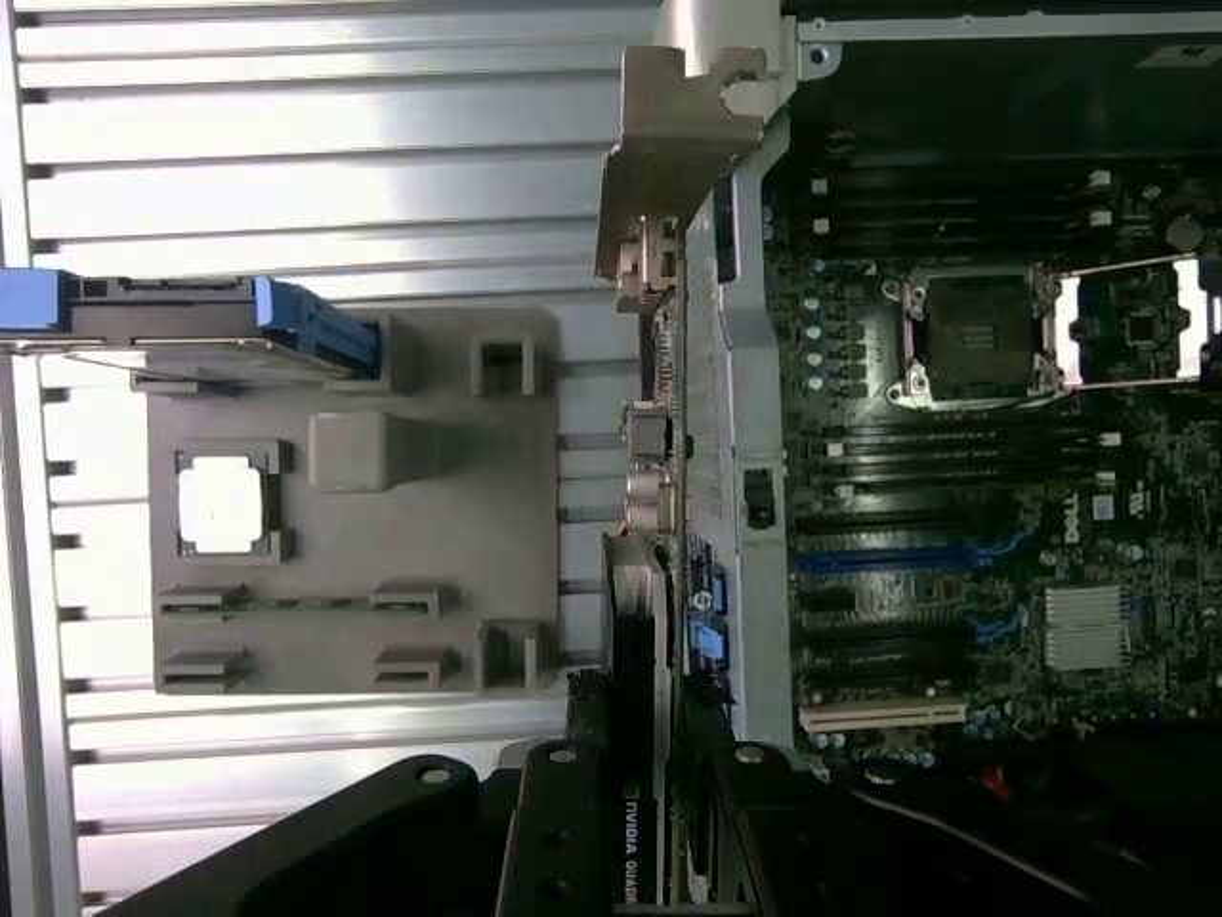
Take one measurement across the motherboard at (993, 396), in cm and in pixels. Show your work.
Real size ~ 30.8 cm
Edges: (990, 170), (999, 743)
Apparent size = sqrt((999 - 990)**2 + (743 - 170)**2) = 573 px
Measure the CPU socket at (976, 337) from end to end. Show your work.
Real size ~ 8.1 cm
Edges: (903, 339), (1054, 336)
Apparent size = sqrt((1054 - 903)**2 + (339 - 336)**2) = 151 px
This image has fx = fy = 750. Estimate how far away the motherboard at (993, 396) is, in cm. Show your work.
Depth = focal length * real size / apparent size = 750 * 30.8 / 573 = 40.3 cm
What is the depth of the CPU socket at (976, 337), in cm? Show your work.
Depth = focal length * real size / apparent size = 750 * 8.1 / 151 = 40.2 cm
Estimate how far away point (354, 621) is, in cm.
40.6
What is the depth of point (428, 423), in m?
0.409
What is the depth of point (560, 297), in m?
0.412
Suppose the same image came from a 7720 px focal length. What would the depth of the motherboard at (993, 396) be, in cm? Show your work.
Depth = focal length * real size / apparent size = 7720 * 30.8 / 573 = 415.0 cm
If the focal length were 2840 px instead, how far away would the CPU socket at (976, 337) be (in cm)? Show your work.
Depth = focal length * real size / apparent size = 2840 * 8.1 / 151 = 152.3 cm
